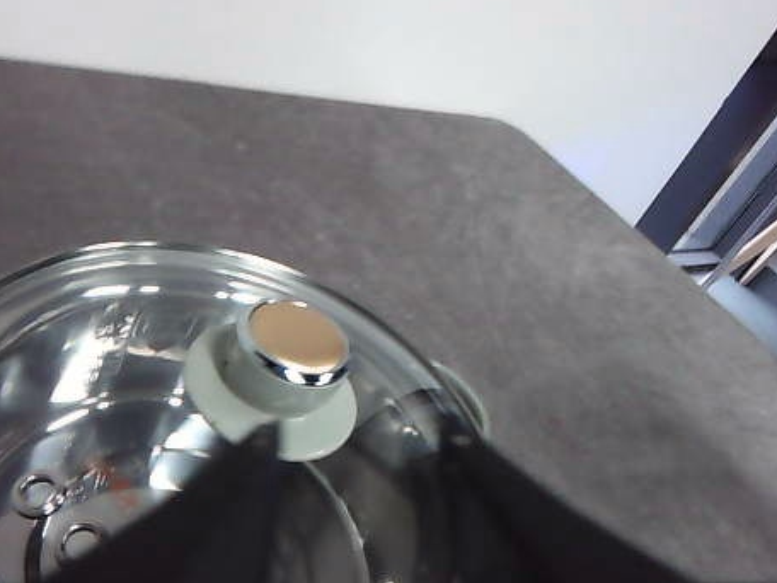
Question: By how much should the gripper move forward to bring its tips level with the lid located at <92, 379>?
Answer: 205 mm.

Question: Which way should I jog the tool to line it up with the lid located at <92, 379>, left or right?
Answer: Left.

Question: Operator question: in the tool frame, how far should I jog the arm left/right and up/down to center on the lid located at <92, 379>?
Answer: 123 mm left; 94 mm down.

